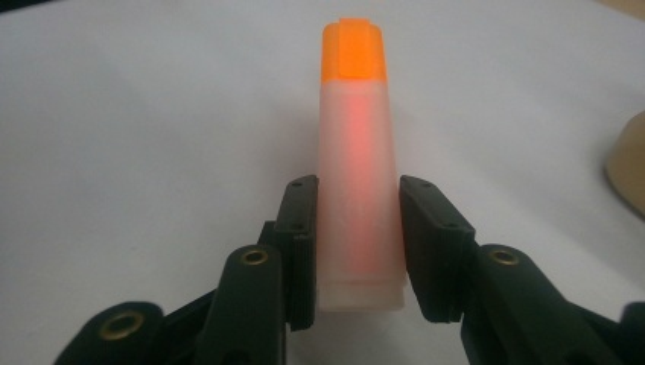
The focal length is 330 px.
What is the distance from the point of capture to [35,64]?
19.4 centimetres

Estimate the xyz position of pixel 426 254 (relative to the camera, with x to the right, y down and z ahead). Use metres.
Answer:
(0.024, 0.017, 0.075)

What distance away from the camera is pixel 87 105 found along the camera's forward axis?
0.18 meters

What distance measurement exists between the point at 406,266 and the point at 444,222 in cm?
2.1

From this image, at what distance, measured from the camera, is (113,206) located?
14.3 centimetres

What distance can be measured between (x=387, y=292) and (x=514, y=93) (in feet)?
0.59

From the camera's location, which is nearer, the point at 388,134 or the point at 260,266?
the point at 260,266

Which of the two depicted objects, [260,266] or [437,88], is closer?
[260,266]

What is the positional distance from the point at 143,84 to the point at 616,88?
0.959 ft

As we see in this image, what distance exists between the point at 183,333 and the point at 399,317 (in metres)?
0.09

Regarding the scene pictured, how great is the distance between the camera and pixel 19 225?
13.6cm

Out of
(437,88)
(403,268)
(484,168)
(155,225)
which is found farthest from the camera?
(437,88)

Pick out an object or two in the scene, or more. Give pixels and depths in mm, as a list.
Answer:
- pink marker (358, 189): 89 mm

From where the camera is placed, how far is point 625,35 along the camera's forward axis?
0.815 feet

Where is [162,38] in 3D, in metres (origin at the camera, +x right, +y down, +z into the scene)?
(-0.105, -0.094, 0.215)

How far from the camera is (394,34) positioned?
234 mm

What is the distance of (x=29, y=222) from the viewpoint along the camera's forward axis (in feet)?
0.45

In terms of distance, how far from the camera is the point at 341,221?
86 mm
